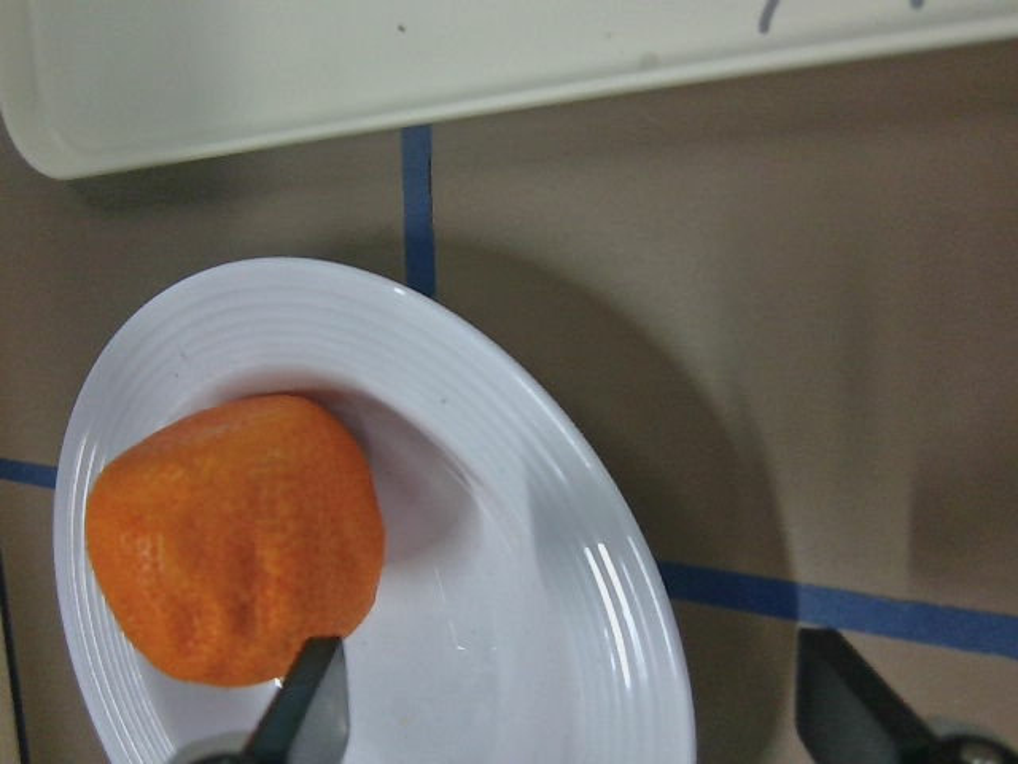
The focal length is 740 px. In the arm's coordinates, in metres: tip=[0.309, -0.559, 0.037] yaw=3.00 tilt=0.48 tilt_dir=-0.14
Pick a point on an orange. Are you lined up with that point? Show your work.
Orange: at (234, 534)
Where the gripper would land: (594, 625)
Error right in the picture ≈ -0.076 m
Error up in the picture ≈ 0.023 m
Picture right, in the arm's axes = (cos(yaw), sin(yaw)) = (cos(3.00), sin(3.00)) = (-0.990, 0.141)
Picture up, in the arm's axes = (-sin(yaw), cos(yaw)) = (-0.141, -0.990)
Move = error right × picture right + error up × picture up = -0.076 × (-0.990, 0.141) + 0.023 × (-0.141, -0.990) = (0.072, -0.033) m
New position = tip + move = (0.309, -0.559) + (0.072, -0.033) = (0.381, -0.592) m
Length of the move = √(0.072² + (-0.033)²) = 0.079 m
Lined up (within 0.02 m)? 0.079 ≥ 0.02, so no
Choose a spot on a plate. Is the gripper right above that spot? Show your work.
Plate: at (517, 640)
Where the gripper would land: (594, 625)
Error right in the picture ≈ -0.030 m
Error up in the picture ≈ -0.016 m
Picture right, in the arm's axes = (cos(yaw), sin(yaw)) = (cos(3.00), sin(3.00)) = (-0.990, 0.141)
Picture up, in the arm's axes = (-sin(yaw), cos(yaw)) = (-0.141, -0.990)
Move = error right × picture right + error up × picture up = -0.030 × (-0.990, 0.141) + (-0.016) × (-0.141, -0.990) = (0.032, 0.012) m
New position = tip + move = (0.309, -0.559) + (0.032, 0.012) = (0.341, -0.547) m
Length of the move = √(0.032² + 0.012²) = 0.034 m
Lined up (within 0.02 m)? 0.034 ≥ 0.02, so no
